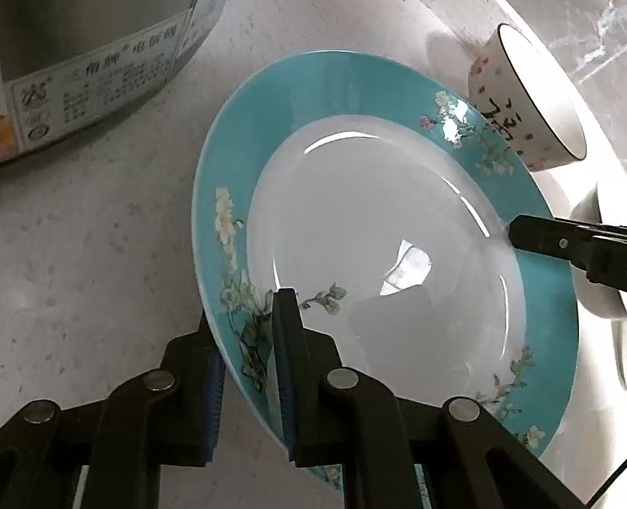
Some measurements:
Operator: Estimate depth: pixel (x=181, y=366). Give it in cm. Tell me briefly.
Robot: Roughly 7.6cm from the viewpoint.
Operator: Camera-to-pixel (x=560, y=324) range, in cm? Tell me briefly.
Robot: 14.8cm, roughly.
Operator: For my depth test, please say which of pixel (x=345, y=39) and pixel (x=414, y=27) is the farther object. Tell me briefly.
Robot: Pixel (x=414, y=27), I'd say.
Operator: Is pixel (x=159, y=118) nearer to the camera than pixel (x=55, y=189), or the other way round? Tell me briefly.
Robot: Going with pixel (x=55, y=189).
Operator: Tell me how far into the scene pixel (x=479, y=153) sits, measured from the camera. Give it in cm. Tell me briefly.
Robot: Somewhere near 15.7cm.
